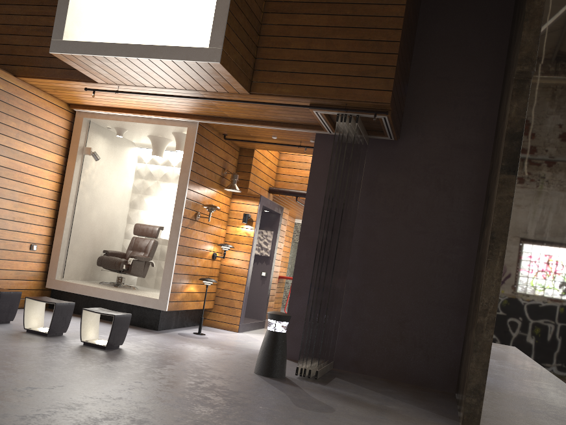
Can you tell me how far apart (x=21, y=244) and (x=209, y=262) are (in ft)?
9.08

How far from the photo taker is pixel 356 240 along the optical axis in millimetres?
7496

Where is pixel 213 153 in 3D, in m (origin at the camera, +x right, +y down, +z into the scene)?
(-1.06, -0.90, 8.84)

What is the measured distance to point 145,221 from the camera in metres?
10.1

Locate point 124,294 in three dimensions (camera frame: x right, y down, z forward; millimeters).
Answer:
(-2255, 1171, 8128)

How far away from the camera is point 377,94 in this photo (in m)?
6.24

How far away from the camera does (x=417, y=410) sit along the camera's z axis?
5580 millimetres

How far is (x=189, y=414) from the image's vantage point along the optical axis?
13.6ft

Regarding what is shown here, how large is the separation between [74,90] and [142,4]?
4.76 ft

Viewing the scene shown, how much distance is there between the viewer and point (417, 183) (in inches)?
291

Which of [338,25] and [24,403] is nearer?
[24,403]

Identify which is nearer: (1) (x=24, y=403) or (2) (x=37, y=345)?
(1) (x=24, y=403)

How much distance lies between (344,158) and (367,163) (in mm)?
1181

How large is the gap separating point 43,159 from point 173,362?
12.9 feet

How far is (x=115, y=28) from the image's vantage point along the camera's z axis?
717 cm

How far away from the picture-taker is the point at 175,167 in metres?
10.1

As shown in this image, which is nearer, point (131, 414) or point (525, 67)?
point (131, 414)

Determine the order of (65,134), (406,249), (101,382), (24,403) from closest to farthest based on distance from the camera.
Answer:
1. (24,403)
2. (101,382)
3. (406,249)
4. (65,134)

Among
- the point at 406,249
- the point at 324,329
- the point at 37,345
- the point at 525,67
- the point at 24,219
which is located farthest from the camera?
the point at 24,219

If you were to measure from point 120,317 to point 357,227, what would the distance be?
10.5 ft

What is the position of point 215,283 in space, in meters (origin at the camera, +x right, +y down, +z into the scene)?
(-1.12, 1.19, 9.54)

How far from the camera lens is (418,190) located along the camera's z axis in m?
7.38

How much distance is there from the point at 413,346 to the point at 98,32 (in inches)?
211
